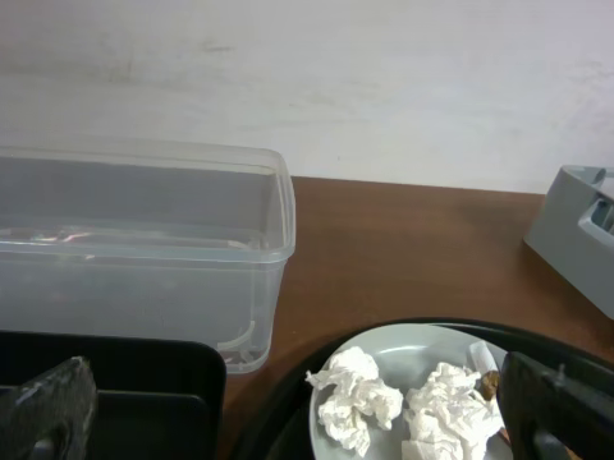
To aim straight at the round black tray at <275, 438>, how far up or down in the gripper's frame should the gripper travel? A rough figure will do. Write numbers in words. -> one hundred sixty millimetres down
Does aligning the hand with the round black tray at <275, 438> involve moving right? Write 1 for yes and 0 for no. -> 0
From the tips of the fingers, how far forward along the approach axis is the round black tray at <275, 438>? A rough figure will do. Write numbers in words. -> one hundred five millimetres
